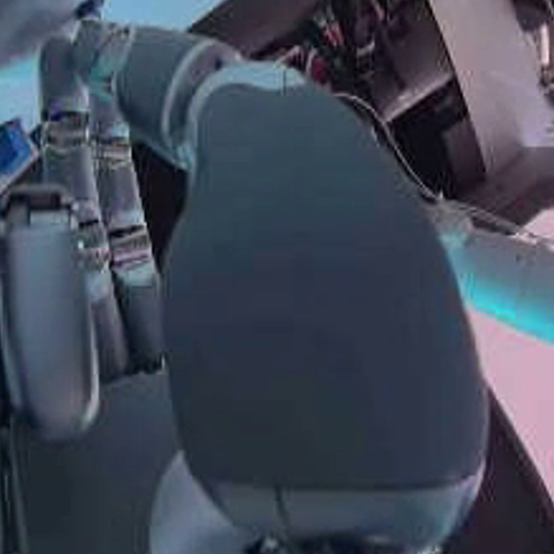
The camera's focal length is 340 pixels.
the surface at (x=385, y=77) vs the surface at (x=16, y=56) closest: the surface at (x=16, y=56)
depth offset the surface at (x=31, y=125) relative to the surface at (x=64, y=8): 64 mm
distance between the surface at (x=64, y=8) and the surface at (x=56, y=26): 10 mm
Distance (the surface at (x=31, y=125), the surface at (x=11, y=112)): 30 mm
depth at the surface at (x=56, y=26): 93 mm
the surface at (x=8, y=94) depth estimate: 110 mm
